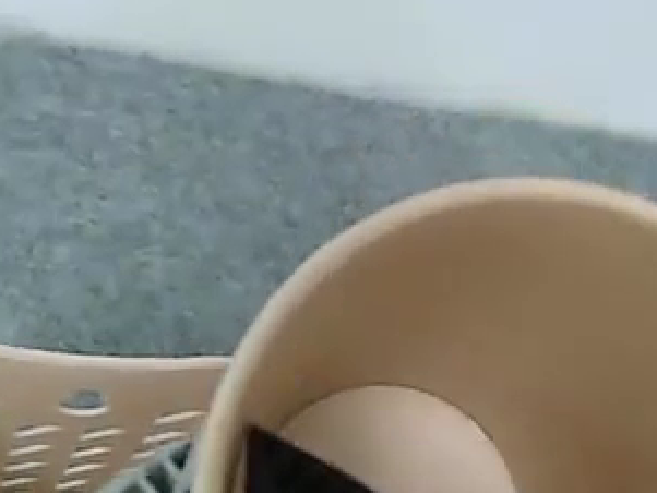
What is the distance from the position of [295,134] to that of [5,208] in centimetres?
13.2

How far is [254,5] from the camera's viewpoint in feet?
1.490

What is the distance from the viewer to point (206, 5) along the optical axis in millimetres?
450

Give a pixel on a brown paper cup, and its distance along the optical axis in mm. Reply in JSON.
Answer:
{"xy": [614, 470], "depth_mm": 168}

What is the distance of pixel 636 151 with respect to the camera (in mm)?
532

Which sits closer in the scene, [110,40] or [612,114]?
[110,40]

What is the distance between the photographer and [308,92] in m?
0.451

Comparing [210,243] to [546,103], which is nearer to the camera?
[210,243]

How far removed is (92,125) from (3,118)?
34mm

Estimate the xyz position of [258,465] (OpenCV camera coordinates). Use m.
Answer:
(-0.009, 0.028, 0.125)

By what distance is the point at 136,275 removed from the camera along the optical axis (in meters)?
0.379

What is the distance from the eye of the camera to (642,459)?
0.531 feet

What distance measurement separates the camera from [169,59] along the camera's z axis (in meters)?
0.468

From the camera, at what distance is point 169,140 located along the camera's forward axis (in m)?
0.410

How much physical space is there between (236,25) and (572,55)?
0.174 meters

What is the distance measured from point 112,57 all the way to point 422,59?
0.161m

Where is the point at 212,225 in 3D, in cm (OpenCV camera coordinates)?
(-4.7, -0.8, 40.1)
